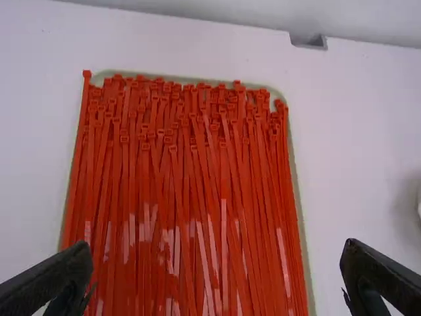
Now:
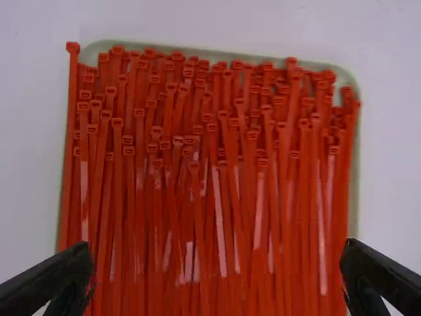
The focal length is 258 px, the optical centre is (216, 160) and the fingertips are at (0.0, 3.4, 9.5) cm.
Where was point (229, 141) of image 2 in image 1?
[198, 132]
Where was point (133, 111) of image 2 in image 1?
[128, 114]
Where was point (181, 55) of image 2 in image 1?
[162, 79]
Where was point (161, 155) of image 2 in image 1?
[148, 142]
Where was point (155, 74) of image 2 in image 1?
[144, 91]
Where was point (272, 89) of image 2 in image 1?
[226, 100]
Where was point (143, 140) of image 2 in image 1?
[134, 134]
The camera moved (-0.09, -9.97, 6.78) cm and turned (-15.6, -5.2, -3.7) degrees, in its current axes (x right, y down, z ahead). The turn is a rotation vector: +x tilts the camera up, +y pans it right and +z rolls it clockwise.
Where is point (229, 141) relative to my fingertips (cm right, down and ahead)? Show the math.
Match in image 1: (198, 132)
Lens distortion: small
Corrected for the turn = (198, 132) rotated by (15.6, 5.2, 3.7) degrees = (225, 57)
Shift in y = 57 − 141 = -84 px
Pixels from centre = 57 − 160 = -103 px
Depth = (focal length × move down − pixels from centre × move ahead) / shift = (258 × (-9.97) − (-103) × 6.78) / (-84) = (-2572.26 − (-698.34)) / (-84) = -1873.92 / (-84) = 22.3 cm
Right of the camera = (x − centre x) × depth / focal length = (229 − 216) × 22.3 / 258 = 1.1 cm
Down from the camera = (y − centre y) × depth / focal length = (141 − 160) × 22.3 / 258 = -1.6 cm
From the fingertips = (right, down, depth) − fingertips = (1.1, -1.6, 22.3) − (0.0, 3.4, 9.5) = (1.1, -5.0, 12.8) cm
Would closing now pinch that exact spot? no
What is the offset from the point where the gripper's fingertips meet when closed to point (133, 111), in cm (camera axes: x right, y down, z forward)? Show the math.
Match in image 1: (128, 114)
Lens distortion: small
Corrected for the turn = (128, 114) rotated by (15.6, 5.2, 3.7) degrees = (152, 33)
Shift in y = 33 − 111 = -78 px
Pixels from centre = 33 − 160 = -127 px
Depth = (focal length × move down − pixels from centre × move ahead) / shift = (258 × (-9.97) − (-127) × 6.78) / (-78) = (-2572.26 − (-861.06)) / (-78) = -1711.2 / (-78) = 21.9 cm
Right of the camera = (x − centre x) × depth / focal length = (133 − 216) × 21.9 / 258 = -7.0 cm
Down from the camera = (y − centre y) × depth / focal length = (111 − 160) × 21.9 / 258 = -4.2 cm
From the fingertips = (right, down, depth) − fingertips = (-7.0, -4.2, 21.9) − (0.0, 3.4, 9.5) = (-7.0, -7.6, 12.4) cm
Would closing now pinch that exact spot? no
